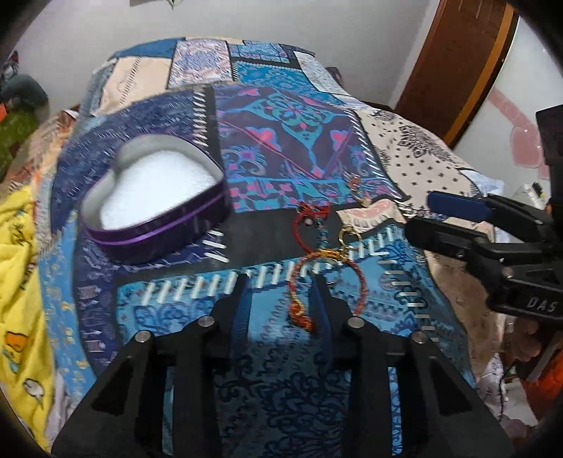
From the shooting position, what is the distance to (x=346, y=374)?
3.85 inches

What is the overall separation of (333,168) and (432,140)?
0.230 metres

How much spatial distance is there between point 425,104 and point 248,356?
2168 millimetres

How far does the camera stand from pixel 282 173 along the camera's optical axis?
0.626 ft

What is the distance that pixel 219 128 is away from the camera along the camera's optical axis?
0.651ft

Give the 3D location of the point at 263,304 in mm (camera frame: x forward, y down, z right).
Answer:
(116, 43, -11)

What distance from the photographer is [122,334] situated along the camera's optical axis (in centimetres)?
8.8

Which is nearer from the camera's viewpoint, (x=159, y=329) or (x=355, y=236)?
(x=159, y=329)

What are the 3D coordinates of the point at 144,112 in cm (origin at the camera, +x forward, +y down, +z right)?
(18.5, -13.1, -15.9)

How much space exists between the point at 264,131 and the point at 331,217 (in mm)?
112

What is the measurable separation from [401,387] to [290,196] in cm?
15.4

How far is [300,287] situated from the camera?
130 mm

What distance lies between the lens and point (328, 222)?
0.562 feet

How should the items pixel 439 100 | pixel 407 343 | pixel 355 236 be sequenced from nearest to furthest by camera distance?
pixel 407 343, pixel 355 236, pixel 439 100

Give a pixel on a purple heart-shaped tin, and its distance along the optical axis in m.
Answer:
[155, 204], 0.119 m

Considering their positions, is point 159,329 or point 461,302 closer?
point 159,329

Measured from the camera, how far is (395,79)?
60.20 inches

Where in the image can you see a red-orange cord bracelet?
(327, 278)

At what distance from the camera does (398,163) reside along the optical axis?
0.839 ft

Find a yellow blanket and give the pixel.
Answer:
[18, 264]
